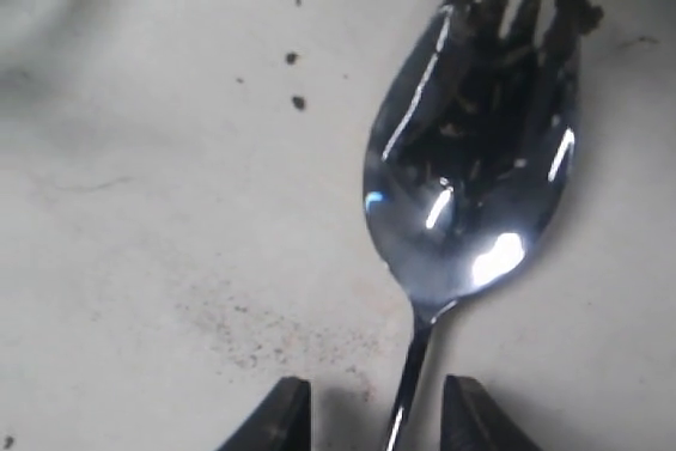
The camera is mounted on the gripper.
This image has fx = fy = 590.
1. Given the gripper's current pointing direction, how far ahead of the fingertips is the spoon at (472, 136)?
roughly 7 millimeters
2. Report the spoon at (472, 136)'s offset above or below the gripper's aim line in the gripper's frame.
56 millimeters up
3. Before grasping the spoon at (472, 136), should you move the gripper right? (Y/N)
Y
